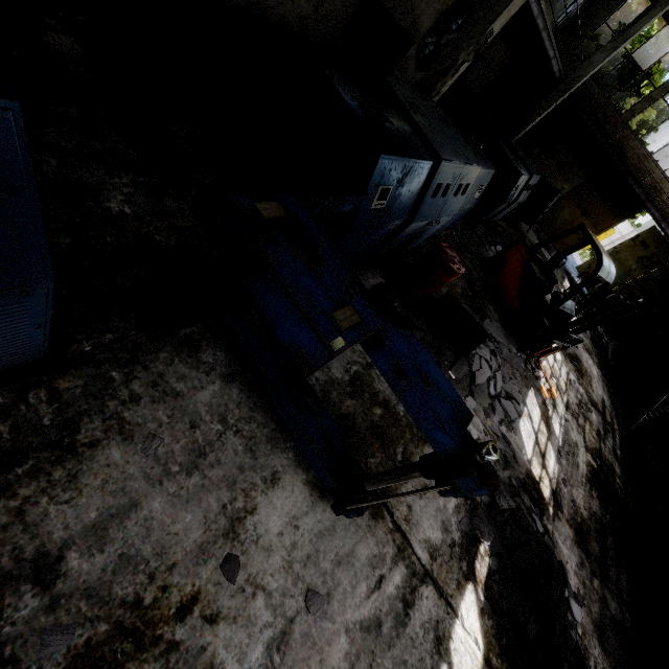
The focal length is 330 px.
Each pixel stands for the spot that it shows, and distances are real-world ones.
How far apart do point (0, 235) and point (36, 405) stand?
4.39 feet

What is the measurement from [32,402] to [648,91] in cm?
3099

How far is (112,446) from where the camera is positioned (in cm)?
239

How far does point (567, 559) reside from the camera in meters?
5.34

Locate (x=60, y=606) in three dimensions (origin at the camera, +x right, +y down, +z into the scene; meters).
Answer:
(-1.56, 1.55, 1.91)

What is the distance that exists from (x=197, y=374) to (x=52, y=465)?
1134 mm

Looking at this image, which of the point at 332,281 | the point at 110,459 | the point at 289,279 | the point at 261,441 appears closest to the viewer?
the point at 289,279

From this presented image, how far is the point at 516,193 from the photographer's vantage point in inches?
435

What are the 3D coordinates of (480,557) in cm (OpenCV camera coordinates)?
(181, 277, 416)

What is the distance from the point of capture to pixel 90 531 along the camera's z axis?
83.5 inches

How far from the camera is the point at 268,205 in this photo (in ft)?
6.49

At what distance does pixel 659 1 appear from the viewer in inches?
448

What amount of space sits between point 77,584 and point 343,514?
1894 mm

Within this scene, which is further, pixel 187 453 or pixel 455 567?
pixel 455 567

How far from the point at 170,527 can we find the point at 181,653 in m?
0.73

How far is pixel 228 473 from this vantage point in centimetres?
279

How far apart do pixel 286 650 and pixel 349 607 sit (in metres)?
0.64

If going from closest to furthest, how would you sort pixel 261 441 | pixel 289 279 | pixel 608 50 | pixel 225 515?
pixel 289 279
pixel 225 515
pixel 261 441
pixel 608 50

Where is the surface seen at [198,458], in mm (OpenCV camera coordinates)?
(-1099, 998, 2695)

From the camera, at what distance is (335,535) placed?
3.12 m

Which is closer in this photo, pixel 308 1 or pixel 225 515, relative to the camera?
pixel 225 515

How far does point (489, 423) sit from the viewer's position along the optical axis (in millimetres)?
5754

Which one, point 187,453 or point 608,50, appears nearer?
point 187,453
